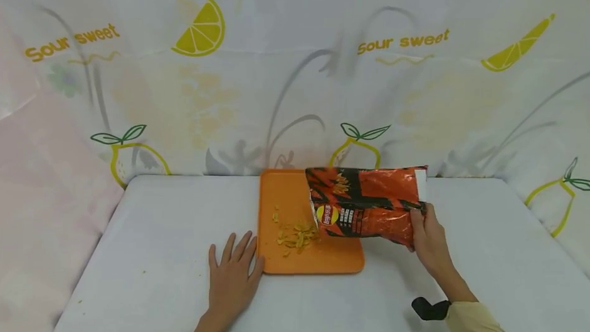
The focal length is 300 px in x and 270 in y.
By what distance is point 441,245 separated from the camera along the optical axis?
19.47 inches

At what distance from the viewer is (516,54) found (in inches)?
20.78

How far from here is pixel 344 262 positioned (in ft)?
1.918

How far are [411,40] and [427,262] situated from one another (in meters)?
0.421

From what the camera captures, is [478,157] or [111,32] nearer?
[111,32]

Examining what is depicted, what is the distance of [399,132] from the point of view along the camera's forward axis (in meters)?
0.683

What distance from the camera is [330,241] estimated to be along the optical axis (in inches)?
24.21

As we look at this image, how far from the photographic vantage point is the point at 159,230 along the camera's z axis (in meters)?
0.617

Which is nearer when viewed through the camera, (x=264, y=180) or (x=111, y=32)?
(x=111, y=32)

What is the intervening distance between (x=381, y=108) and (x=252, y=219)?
38.7 cm

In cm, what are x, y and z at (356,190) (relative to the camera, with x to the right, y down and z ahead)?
(11.7, 5.1, 56.7)

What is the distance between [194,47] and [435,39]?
0.426 meters

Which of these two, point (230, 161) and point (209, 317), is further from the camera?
point (230, 161)

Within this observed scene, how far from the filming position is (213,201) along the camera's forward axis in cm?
68.3

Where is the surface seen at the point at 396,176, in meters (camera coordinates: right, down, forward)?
(0.182, 0.021, 0.534)

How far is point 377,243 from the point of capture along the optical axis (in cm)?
62.2

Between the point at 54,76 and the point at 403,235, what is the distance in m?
0.676

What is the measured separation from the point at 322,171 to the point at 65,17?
0.503 meters

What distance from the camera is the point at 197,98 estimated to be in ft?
1.938

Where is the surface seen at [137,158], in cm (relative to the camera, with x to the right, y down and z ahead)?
(-37.5, -2.1, 69.8)

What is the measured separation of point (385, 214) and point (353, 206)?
0.202 feet

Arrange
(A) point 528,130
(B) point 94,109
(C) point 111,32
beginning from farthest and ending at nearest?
1. (A) point 528,130
2. (B) point 94,109
3. (C) point 111,32

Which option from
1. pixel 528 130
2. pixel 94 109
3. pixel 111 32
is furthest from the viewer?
pixel 528 130
